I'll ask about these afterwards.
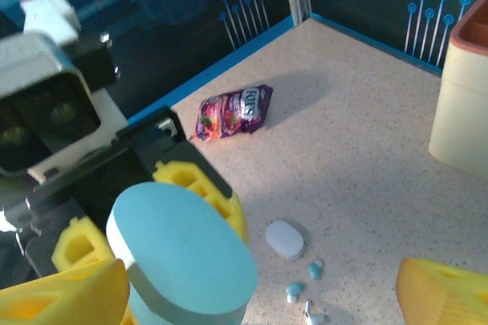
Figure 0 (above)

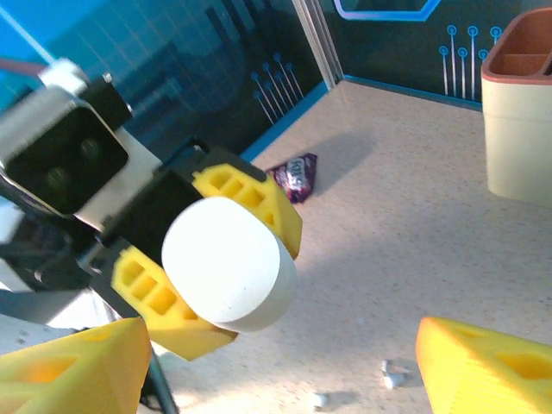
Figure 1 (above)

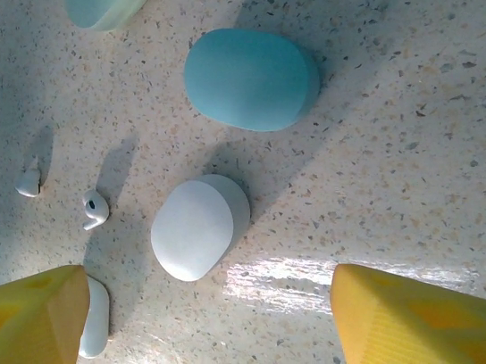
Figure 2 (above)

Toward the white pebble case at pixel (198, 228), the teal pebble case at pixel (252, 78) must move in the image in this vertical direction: down.
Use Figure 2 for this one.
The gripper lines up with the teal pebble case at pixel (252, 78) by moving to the right.
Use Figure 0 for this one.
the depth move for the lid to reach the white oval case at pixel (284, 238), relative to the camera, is farther
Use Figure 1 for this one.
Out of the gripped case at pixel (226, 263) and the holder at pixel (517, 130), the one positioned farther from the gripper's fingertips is the holder.
